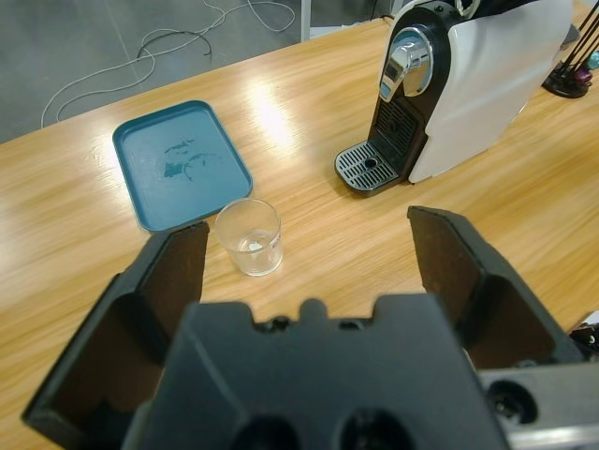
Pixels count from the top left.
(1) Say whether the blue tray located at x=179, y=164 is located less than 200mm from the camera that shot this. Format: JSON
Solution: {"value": false}
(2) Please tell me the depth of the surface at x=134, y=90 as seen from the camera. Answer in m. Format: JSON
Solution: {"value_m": 1.633}
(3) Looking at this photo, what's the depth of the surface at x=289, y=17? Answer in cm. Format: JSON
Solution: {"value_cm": 198.4}
